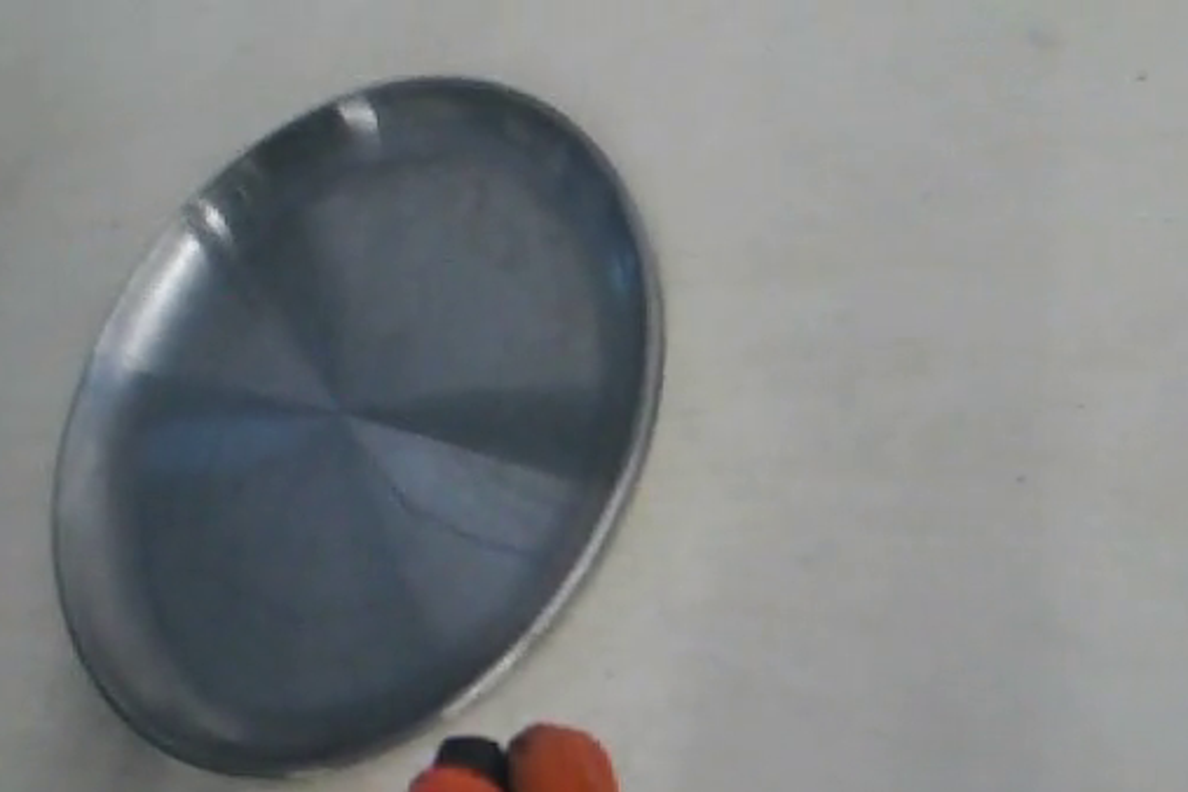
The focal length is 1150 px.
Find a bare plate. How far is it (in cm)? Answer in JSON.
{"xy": [352, 425], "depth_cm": 42.9}
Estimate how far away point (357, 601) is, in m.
0.399
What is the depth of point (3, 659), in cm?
48.6
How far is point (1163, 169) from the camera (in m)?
0.312
